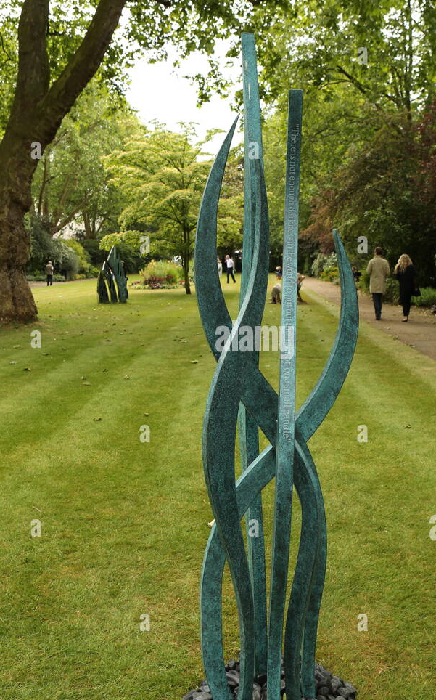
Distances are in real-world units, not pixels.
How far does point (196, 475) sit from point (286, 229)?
13.2ft

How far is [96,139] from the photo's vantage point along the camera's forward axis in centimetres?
4537

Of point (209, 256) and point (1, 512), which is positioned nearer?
point (209, 256)

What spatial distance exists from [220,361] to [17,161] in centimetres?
1372

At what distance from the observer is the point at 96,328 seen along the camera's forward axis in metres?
16.2

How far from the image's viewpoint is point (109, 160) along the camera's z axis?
23907 millimetres

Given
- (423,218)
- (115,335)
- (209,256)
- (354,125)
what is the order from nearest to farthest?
1. (209,256)
2. (115,335)
3. (423,218)
4. (354,125)

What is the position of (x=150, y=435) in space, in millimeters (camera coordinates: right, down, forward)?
(-809, 1031, 7395)

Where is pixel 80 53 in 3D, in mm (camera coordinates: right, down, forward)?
(-3015, -6547, 14008)

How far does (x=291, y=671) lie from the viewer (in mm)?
2893

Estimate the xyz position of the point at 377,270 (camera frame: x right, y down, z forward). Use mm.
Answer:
(4199, -2084, 15933)

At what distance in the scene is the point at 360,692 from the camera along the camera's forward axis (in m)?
3.20

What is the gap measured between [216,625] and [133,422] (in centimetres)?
500

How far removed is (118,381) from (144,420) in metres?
2.17

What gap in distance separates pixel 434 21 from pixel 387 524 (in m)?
12.7

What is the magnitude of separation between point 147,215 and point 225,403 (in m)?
21.6

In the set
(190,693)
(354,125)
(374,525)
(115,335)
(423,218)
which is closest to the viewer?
(190,693)

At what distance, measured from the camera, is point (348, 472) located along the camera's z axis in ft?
20.3

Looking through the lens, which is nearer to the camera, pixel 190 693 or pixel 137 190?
pixel 190 693

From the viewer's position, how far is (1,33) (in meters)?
19.1

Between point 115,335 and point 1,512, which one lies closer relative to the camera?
point 1,512

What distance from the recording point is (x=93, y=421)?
7916 millimetres

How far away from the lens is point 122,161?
2378cm
